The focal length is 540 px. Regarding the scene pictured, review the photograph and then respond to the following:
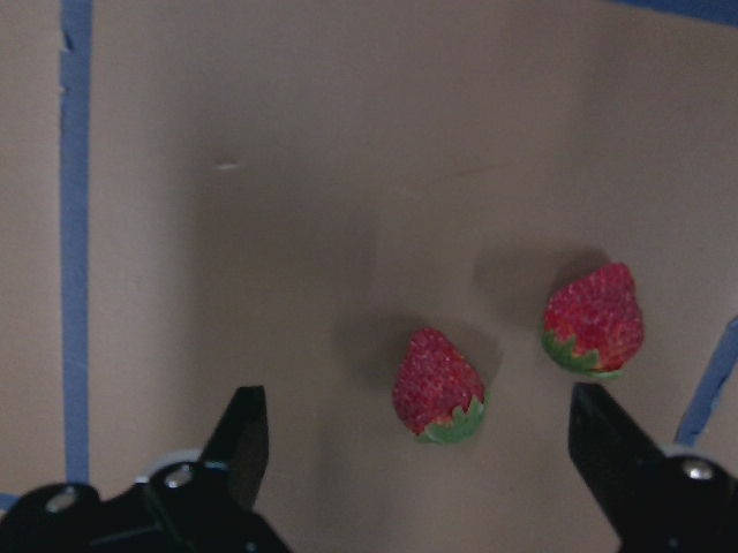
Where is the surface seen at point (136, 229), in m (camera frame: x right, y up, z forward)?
(-0.082, 0.015, 0.184)

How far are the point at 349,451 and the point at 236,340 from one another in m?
0.064

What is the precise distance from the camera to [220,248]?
7.30 inches

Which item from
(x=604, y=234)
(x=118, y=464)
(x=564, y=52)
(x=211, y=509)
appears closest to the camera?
(x=211, y=509)

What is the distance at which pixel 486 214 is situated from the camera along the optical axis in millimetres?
179

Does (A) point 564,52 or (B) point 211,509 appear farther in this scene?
(A) point 564,52

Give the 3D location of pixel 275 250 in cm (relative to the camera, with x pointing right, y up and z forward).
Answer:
(-3.5, 0.8, 18.5)

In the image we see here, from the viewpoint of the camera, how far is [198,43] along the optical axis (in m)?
0.162

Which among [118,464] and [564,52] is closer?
[564,52]

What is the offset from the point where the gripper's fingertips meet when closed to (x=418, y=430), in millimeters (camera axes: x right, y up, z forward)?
(2, -13, 18)

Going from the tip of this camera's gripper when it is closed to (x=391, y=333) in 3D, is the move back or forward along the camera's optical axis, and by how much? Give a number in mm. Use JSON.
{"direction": "forward", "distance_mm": 37}

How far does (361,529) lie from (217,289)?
12.2 cm

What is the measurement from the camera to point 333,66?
0.163 m

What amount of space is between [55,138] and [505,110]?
143mm

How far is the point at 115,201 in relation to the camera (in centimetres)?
18.0

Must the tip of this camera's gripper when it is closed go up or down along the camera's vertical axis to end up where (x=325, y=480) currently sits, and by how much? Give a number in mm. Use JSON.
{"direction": "down", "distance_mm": 46}

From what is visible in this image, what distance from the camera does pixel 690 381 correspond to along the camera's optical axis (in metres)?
0.201

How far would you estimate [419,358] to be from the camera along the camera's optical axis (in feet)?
0.601

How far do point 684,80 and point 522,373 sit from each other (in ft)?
0.362

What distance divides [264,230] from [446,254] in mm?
62

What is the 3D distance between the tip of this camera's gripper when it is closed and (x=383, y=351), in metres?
0.042

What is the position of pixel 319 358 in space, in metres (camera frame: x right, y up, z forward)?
(-0.022, -0.031, 0.201)

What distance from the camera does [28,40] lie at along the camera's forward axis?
0.163 m

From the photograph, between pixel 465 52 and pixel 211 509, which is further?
pixel 465 52

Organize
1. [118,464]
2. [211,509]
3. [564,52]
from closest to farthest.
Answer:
[211,509] → [564,52] → [118,464]

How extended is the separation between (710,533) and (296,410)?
0.498ft

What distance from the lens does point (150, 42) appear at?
6.38 inches
